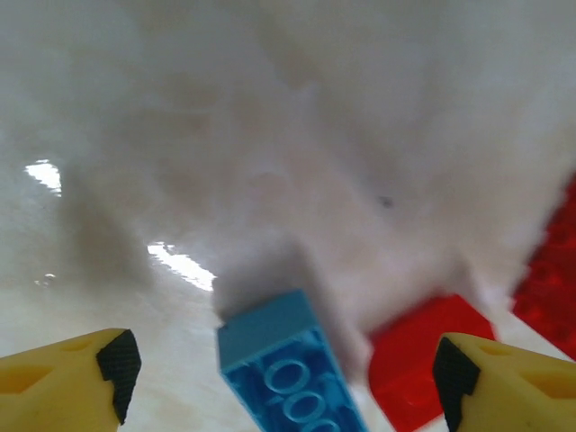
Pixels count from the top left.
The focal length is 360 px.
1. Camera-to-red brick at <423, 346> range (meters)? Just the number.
0.124
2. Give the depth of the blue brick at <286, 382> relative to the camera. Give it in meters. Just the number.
0.112
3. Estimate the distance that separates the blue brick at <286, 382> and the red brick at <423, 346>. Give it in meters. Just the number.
0.050
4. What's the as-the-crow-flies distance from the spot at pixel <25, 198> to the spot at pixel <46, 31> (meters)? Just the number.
0.042
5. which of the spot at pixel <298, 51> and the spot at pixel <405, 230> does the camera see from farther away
spot at pixel <405, 230>
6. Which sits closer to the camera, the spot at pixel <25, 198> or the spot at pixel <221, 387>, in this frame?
spot at pixel <25, 198>
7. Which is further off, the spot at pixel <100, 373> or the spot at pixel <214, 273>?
spot at pixel <214, 273>
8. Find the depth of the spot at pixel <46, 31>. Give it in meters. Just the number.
0.080
